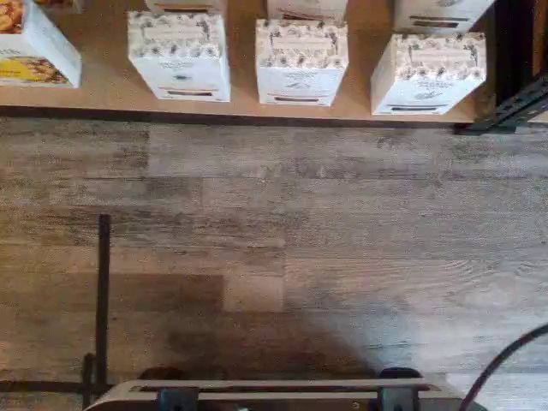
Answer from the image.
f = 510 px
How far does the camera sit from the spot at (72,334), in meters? Maybe 0.905 m.
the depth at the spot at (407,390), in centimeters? Approximately 54.8 cm.
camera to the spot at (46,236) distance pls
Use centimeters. Looks like 91.4 cm.
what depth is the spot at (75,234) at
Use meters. Looks like 0.915 m.
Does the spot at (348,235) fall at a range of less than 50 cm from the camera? no
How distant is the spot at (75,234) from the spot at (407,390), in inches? That's roughly 25.0 in.
